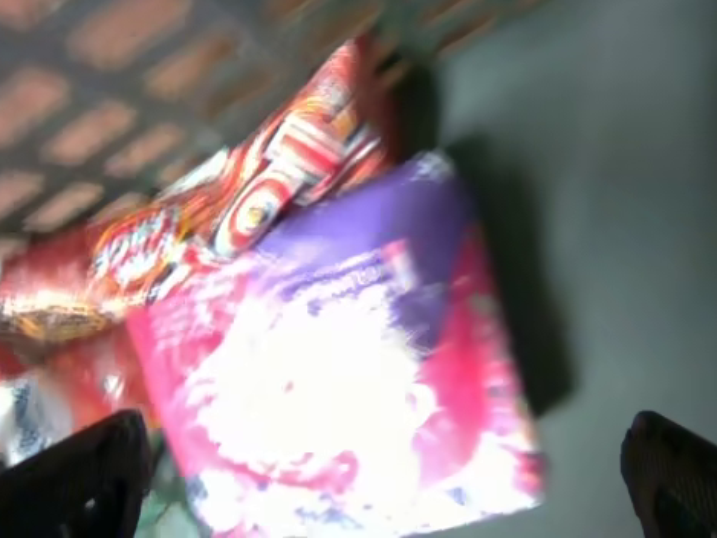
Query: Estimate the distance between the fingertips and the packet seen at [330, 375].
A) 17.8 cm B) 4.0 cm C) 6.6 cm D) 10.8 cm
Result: C
